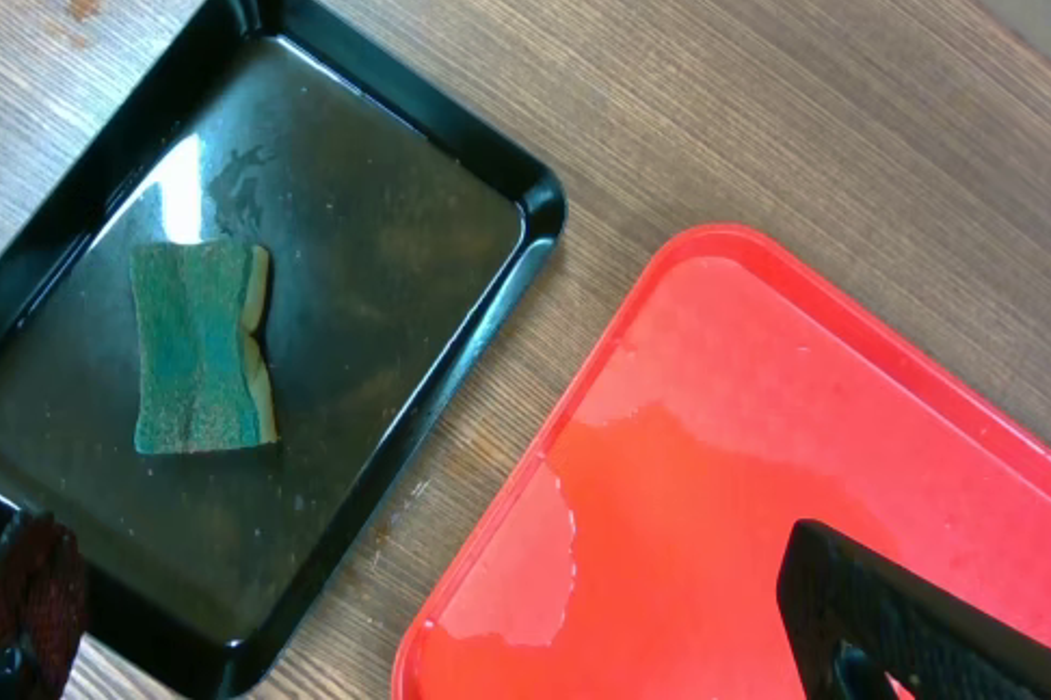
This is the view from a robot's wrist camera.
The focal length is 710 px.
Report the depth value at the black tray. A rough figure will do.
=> About 34 cm.
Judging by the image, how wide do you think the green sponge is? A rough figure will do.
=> Around 5 cm across.
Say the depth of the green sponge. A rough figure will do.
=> 30 cm or so.
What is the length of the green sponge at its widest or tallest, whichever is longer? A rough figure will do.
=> It comes to about 9 cm.
